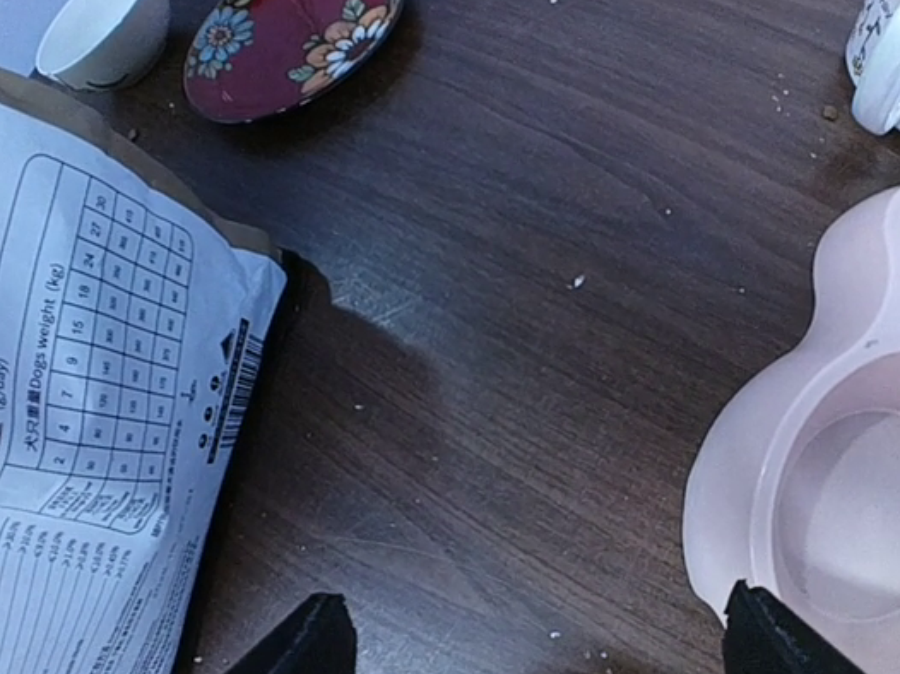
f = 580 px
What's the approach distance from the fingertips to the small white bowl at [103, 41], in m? 0.268 m or so.
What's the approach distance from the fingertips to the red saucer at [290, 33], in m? 0.307 m or so.
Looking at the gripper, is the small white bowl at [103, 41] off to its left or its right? From what I can see, left.
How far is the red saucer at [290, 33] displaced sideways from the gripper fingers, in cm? 15.7 cm to the left, roughly.
